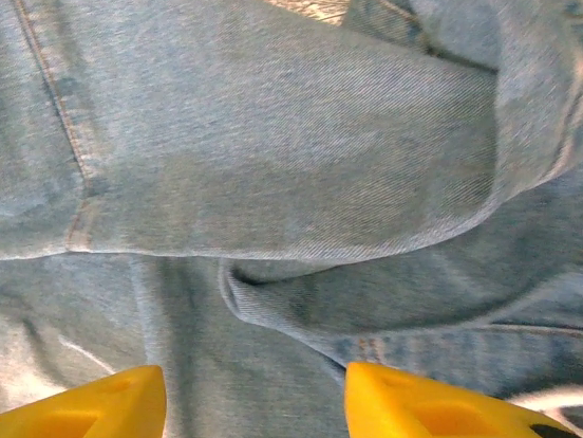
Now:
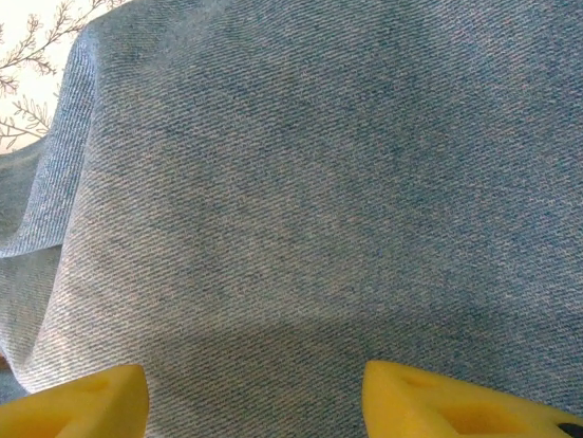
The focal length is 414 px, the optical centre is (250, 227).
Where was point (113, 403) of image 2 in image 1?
on the gripper
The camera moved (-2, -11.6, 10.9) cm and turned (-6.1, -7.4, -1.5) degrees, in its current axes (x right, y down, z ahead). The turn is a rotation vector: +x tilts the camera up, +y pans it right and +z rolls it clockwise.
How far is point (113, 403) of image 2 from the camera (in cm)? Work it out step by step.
In image 1: it moves with the camera, so can't triangulate
Estimated depth ≈ 7.4 cm
